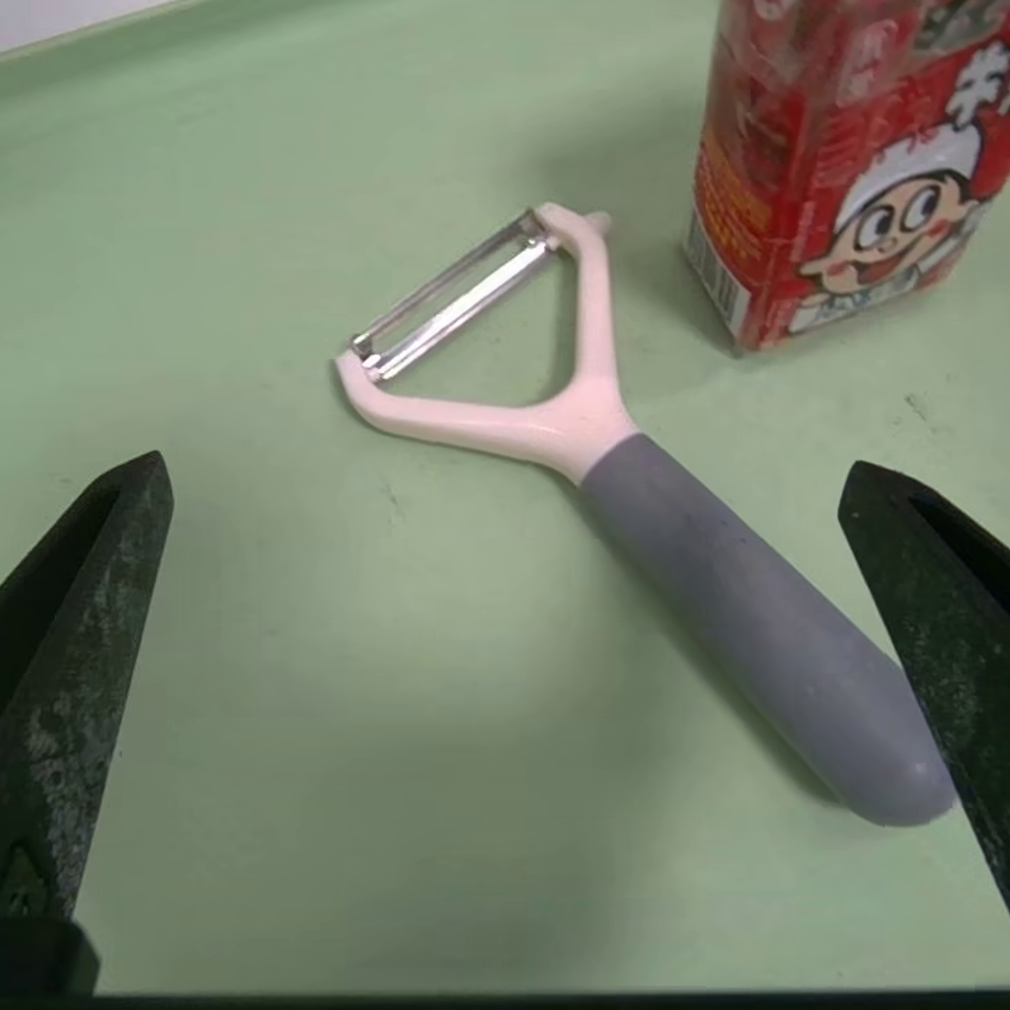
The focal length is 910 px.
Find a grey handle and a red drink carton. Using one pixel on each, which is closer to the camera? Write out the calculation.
Grey handle: at (801, 661), depth ~ 15.8 cm
Red drink carton: at (876, 110), depth ~ 13.7 cm
Depths: 13.7 < 15.8
Answer: red drink carton
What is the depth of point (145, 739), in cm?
18.9
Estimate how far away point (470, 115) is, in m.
0.225
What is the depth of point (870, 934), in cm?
16.1
